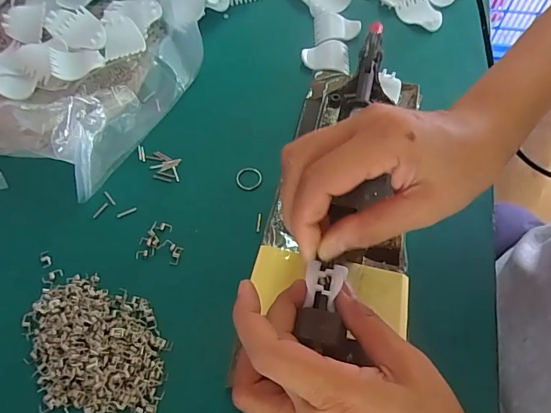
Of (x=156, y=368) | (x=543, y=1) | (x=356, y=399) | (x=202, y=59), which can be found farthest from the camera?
(x=543, y=1)

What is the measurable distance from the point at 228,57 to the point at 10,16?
0.208 m

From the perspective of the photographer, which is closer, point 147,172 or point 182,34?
point 147,172

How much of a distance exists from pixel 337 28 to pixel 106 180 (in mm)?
263

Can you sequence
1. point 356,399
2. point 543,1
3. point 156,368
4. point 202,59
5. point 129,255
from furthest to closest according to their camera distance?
point 543,1
point 202,59
point 129,255
point 156,368
point 356,399

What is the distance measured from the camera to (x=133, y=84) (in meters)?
0.394

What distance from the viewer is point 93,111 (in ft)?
1.193

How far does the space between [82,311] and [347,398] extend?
0.618 feet

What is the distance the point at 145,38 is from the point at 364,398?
36.5 cm

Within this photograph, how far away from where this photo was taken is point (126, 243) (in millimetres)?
324

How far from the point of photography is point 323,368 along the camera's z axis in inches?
8.15

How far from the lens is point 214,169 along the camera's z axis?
35.9cm

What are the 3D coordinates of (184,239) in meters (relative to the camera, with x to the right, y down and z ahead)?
(-0.070, 0.025, 0.326)

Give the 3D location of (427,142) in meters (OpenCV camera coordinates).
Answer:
(0.077, -0.033, 0.219)

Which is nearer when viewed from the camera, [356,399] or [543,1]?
[356,399]

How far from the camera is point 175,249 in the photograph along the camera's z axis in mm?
320

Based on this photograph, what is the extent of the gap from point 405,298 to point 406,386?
9.1cm

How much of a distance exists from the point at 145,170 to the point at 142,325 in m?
0.131

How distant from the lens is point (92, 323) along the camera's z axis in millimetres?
285

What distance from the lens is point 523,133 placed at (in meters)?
0.255

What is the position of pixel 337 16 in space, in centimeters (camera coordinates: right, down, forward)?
(6.3, -19.2, 43.3)

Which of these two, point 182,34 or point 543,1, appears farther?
point 543,1

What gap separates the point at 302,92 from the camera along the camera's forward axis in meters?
0.400
